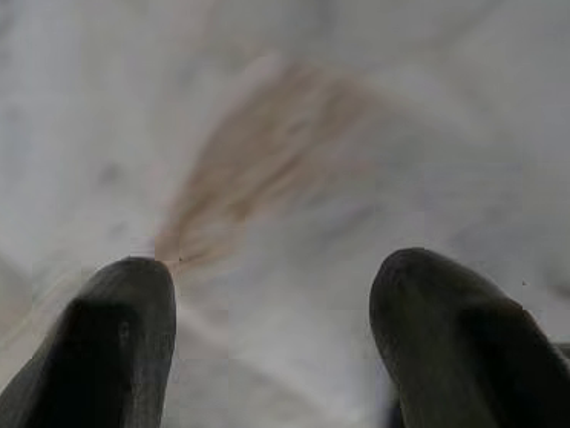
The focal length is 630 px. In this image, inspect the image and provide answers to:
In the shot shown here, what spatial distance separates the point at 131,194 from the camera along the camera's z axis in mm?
726

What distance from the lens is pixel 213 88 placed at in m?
0.73

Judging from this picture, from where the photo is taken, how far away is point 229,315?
2.296 feet

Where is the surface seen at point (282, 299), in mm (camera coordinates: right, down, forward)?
(-3, 96, 696)

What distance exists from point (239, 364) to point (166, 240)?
165 mm

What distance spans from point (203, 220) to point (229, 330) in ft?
0.42

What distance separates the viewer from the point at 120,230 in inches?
28.52

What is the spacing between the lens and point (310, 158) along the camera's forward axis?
70.2cm

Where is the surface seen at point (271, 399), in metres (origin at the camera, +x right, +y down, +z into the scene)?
(-0.015, 0.208, 0.693)

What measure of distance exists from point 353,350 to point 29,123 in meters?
0.49

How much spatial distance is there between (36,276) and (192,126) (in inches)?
10.82

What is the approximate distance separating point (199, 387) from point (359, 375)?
0.18 metres

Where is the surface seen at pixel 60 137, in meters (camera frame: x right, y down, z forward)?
(-0.283, -0.097, 0.768)

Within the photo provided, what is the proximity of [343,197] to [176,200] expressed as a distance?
0.624ft

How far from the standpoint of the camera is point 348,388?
68.7 centimetres

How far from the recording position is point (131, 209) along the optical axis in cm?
72.4

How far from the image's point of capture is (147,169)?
0.73 meters

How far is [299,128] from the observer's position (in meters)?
0.71
